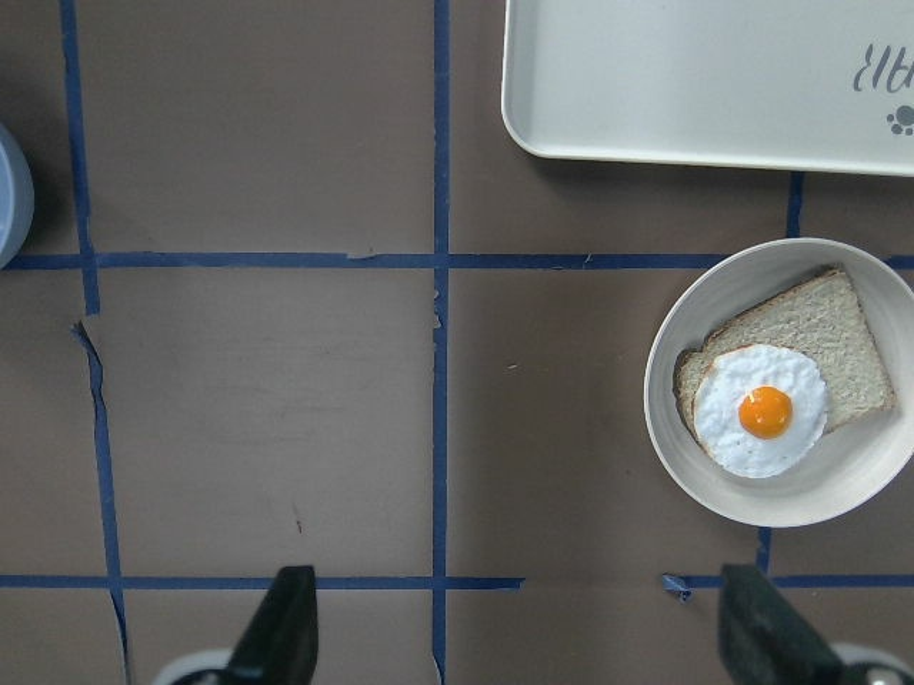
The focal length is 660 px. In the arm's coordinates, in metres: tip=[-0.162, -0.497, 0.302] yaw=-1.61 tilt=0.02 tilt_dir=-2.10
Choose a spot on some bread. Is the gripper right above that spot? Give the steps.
Bread: pixel (817, 320)
Where the gripper would land: (474, 373)
Error right in the picture ≈ 0.231 m
Error up in the picture ≈ 0.033 m
Picture right, in the arm's axes = (cos(yaw), sin(yaw)) = (cos(-1.61), sin(-1.61)) = (-0.039, -0.999)
Picture up, in the arm's axes = (-sin(yaw), cos(yaw)) = (0.999, -0.039)
Move = error right × picture right + error up × picture up = 0.231 × (-0.039, -0.999) + 0.033 × (0.999, -0.039) = (0.024, -0.232) m
New position = tip + move = (-0.162, -0.497) + (0.024, -0.232) = (-0.138, -0.729) m
Distance to move = √(0.024² + (-0.232)²) = 0.233 m
Lined up (within 0.02 m)? 0.233 ≥ 0.02, so no
